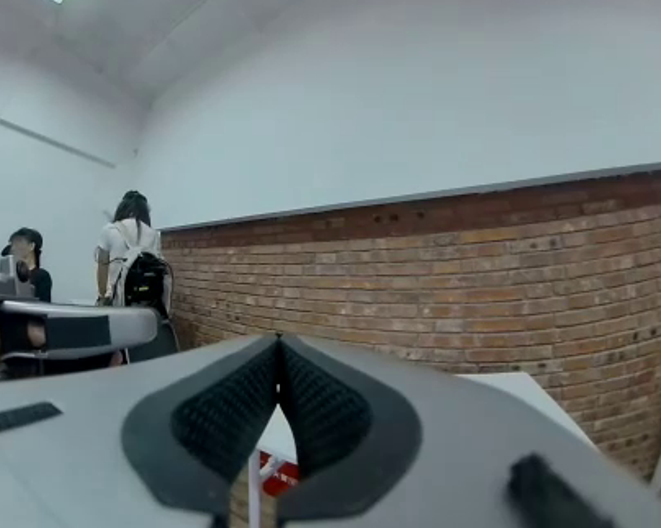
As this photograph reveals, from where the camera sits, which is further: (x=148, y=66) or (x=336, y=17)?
(x=148, y=66)

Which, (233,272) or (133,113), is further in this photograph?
(133,113)

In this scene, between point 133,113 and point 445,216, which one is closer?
point 445,216

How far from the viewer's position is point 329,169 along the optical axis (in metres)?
1.123

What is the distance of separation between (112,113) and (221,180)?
77.14 inches

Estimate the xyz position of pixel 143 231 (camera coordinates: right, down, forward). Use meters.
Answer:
(-1.205, -0.170, 1.305)

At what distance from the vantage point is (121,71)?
5.058 feet

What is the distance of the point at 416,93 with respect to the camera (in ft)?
3.197

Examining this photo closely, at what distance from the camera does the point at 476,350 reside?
0.970 m

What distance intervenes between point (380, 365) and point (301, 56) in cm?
178.8

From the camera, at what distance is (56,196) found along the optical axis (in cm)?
134.1

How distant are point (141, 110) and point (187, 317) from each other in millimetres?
2534

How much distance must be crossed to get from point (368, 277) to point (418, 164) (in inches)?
21.16

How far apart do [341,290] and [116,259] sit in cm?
132.6

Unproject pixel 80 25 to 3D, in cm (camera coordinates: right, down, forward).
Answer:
(-223.3, -214.0, 84.5)

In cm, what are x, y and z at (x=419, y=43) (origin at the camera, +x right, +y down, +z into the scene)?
(52.4, -108.9, 96.0)

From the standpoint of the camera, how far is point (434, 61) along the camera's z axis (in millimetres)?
938

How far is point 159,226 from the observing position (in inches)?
65.93

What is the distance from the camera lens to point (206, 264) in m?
1.598

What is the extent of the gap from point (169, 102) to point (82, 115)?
0.962m

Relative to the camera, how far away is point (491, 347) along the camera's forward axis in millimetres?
949
